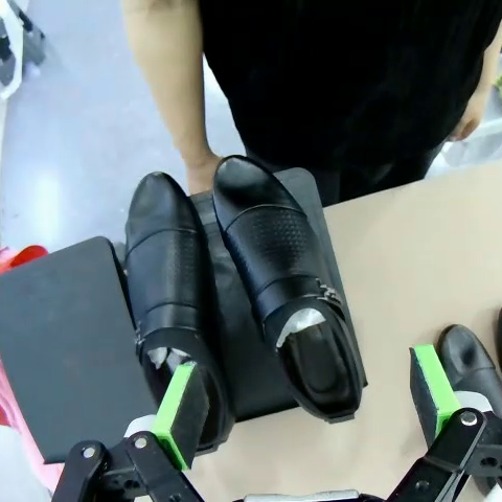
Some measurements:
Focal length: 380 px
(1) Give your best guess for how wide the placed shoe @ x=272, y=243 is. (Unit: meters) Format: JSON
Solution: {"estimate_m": 0.077}
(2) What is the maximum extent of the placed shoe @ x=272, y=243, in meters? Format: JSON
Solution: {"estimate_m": 0.268}
